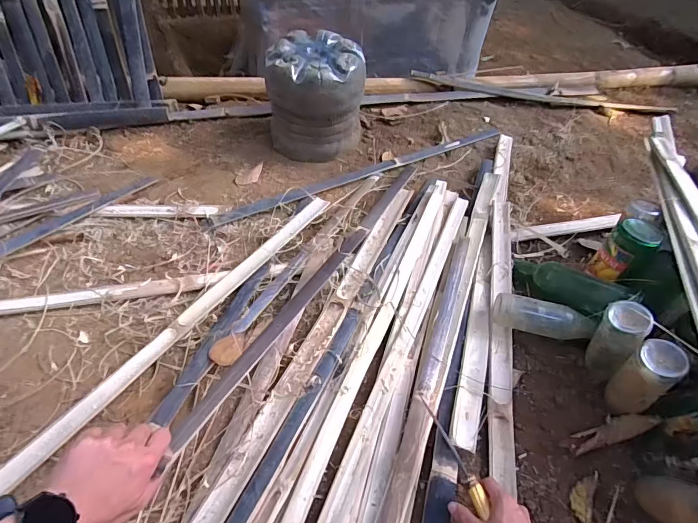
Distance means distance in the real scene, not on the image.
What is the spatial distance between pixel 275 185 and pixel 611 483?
0.879 metres

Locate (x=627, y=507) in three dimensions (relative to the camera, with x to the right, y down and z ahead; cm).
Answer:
(40.6, 35.8, 59.9)

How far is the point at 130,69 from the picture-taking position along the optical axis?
3.650 ft

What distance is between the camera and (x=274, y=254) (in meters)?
0.858

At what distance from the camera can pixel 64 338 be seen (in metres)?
0.726

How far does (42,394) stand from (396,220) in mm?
730

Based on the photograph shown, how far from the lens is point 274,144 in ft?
3.603

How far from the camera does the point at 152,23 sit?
4.470 feet

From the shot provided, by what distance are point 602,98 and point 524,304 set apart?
3.472 feet

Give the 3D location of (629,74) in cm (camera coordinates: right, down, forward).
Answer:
(99.2, -66.4, 145.5)

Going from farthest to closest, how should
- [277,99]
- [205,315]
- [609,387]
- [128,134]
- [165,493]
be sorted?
[128,134] → [277,99] → [205,315] → [609,387] → [165,493]

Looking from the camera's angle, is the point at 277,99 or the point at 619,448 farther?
the point at 277,99

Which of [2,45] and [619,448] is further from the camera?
[2,45]

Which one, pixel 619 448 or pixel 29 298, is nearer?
pixel 619 448

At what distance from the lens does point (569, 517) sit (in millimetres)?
590

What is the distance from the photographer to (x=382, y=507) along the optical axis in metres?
0.568

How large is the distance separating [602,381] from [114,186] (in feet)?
3.645

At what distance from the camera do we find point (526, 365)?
2.366 ft

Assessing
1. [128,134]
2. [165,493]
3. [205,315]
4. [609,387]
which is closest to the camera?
[165,493]

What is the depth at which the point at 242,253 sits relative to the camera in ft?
2.893

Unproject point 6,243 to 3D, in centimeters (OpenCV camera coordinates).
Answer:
(-70.2, -3.7, 84.4)

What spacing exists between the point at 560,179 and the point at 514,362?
25.42 inches

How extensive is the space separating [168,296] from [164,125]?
1.942 feet
